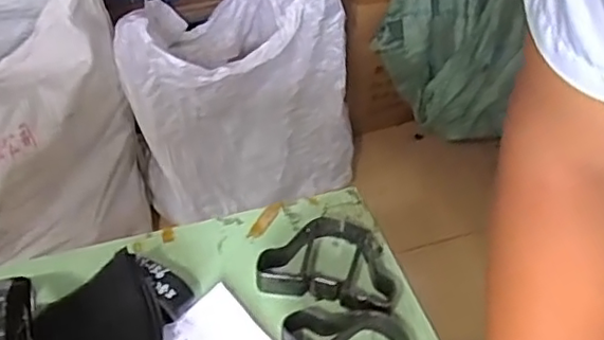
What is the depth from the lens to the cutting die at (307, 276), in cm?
62.5
